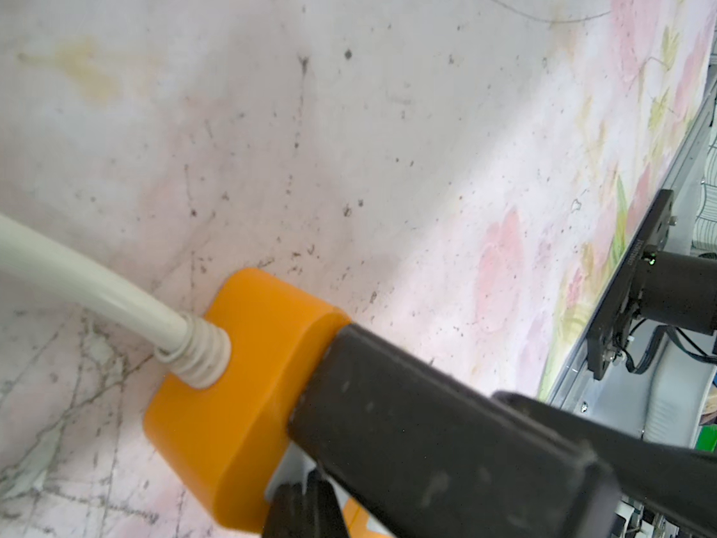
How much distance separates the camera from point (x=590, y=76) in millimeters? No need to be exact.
264 millimetres
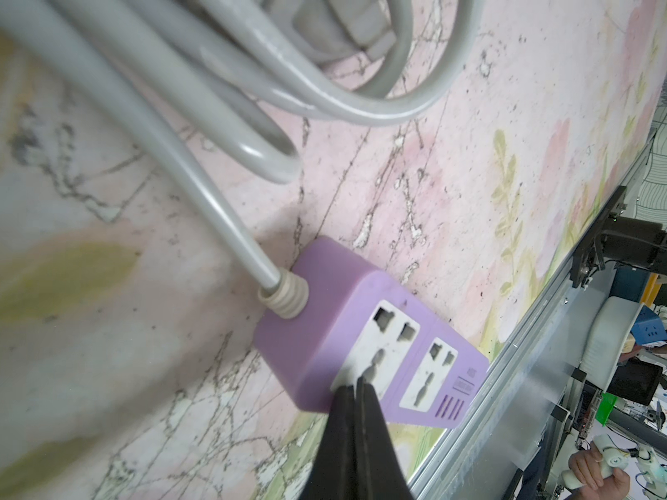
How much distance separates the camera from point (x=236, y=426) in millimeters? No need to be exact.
114 millimetres
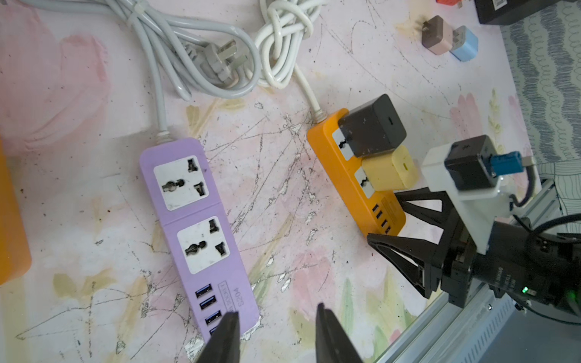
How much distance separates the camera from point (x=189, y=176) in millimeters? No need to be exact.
200 millimetres
